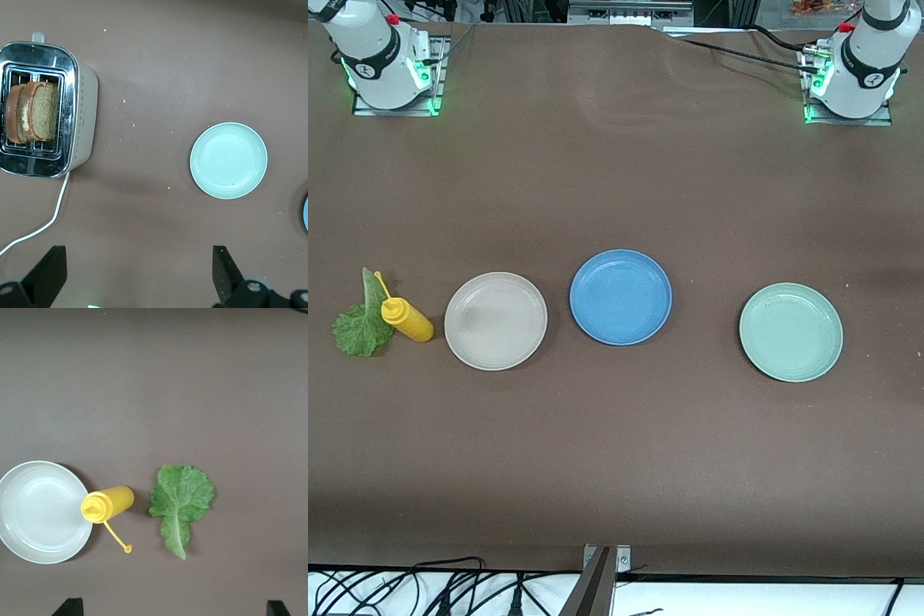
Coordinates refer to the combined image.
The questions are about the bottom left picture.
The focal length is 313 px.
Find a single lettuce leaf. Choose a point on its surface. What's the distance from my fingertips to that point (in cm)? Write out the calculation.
Where the fingertips would meet: pixel (178, 607), depth ≈ 16.4 cm
Single lettuce leaf: pixel (180, 502), depth ≈ 57.2 cm
Forward = object depth − fingertip depth = 57.2 − 16.4 = 40.8 cm
Right of the fingertips ≈ -2.2 cm
Down from the fingertips ≈ -4.4 cm
Distance = √(forward² + right² + down²) = √(40.8² + (-2.2)² + (-4.4)²) = 41.1 cm
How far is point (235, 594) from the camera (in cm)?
60.9
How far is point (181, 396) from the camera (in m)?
0.570
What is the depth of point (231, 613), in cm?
61.4
